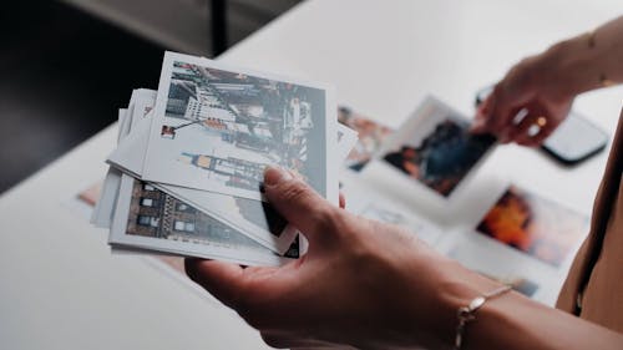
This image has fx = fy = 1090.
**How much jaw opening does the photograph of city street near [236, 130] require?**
around 0.079m

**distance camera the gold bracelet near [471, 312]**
around 0.595m

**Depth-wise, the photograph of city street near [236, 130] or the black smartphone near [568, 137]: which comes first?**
the photograph of city street

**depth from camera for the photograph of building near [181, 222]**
around 0.637m

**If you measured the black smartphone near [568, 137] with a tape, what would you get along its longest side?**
around 0.121m

